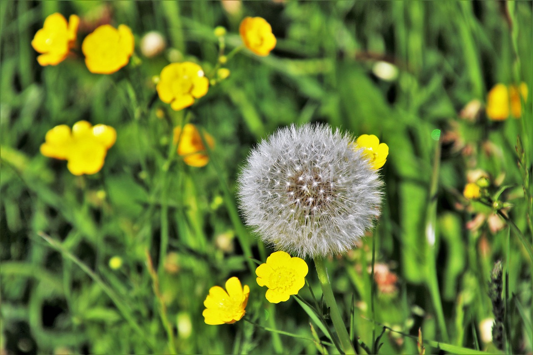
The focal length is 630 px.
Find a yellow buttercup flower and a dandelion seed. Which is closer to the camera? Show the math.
Yellow buttercup flower: pixel (80, 146), depth ≈ 26.1 cm
Dandelion seed: pixel (310, 191), depth ≈ 17.8 cm
Comparison: 17.8 < 26.1
Closer: dandelion seed
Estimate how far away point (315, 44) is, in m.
0.31
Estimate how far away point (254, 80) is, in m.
0.30
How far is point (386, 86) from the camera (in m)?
0.30
